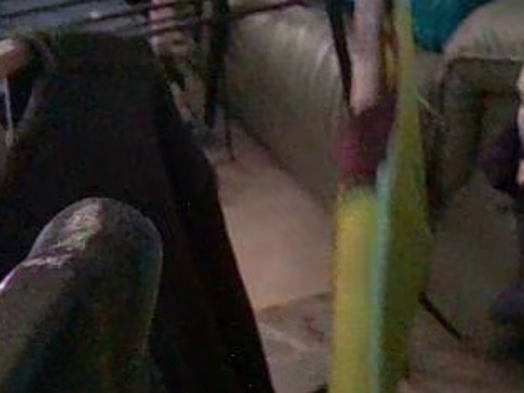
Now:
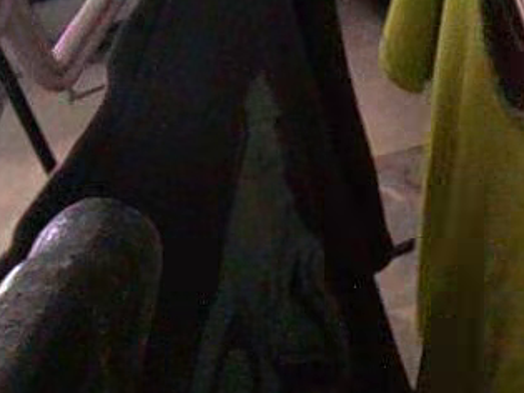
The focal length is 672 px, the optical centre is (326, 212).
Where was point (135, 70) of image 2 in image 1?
moved
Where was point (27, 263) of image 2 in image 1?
on the gripper
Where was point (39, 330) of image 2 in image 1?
on the gripper
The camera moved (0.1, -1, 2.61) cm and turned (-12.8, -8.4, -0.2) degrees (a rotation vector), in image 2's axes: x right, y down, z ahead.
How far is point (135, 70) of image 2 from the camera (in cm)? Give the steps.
In image 1: it moved, so can't triangulate
Depth by eye ~ 17.7 cm
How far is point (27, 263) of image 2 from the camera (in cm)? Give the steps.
In image 1: it moves with the camera, so can't triangulate
Depth by eye ~ 8.0 cm
